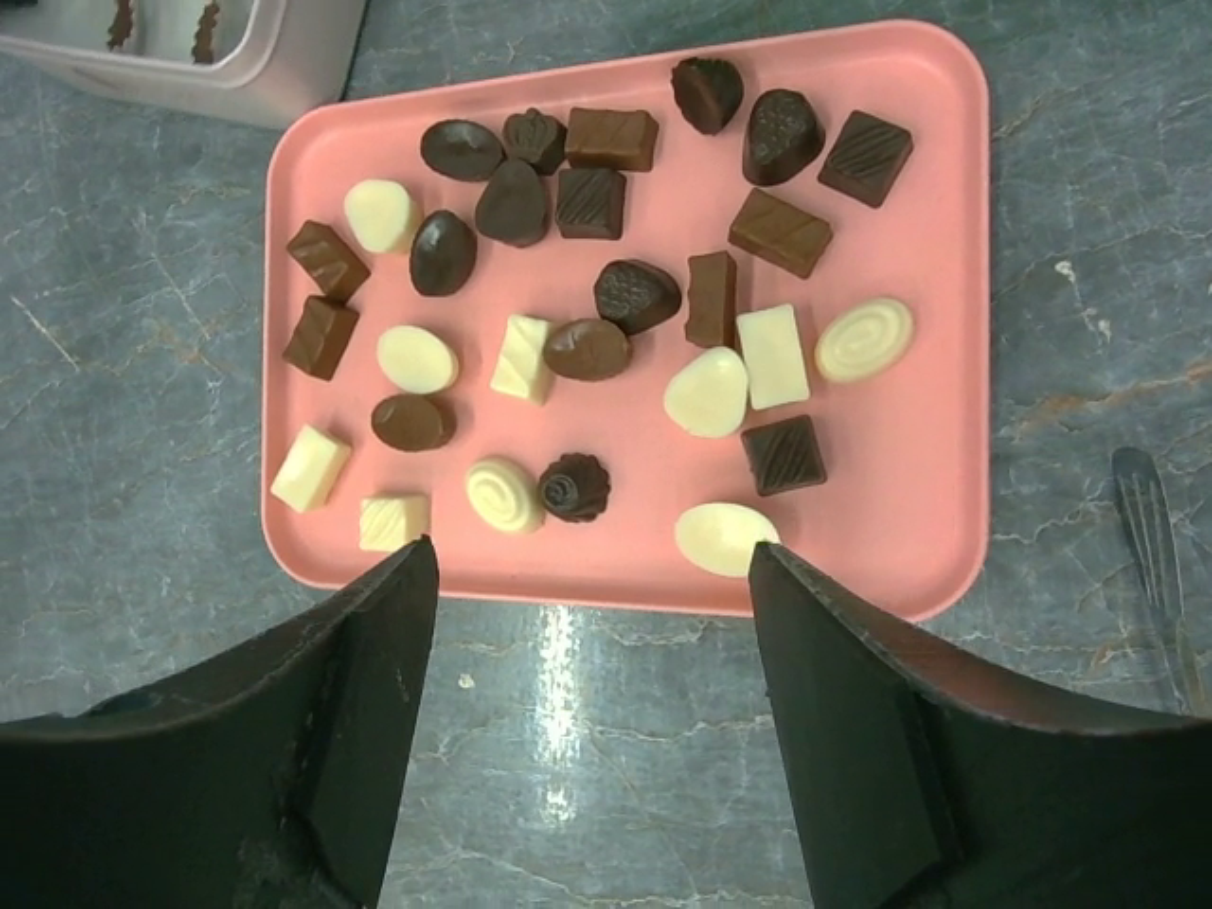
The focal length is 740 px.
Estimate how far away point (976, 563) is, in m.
0.27
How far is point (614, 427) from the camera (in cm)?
30.6
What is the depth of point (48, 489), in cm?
40.2
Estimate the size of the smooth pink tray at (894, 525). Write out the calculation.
Actual span ≈ 31.0 cm
Opposite edges: (265, 314), (987, 320)
Apparent span = √((987 - 265)² + (320 - 314)²) = 722 px
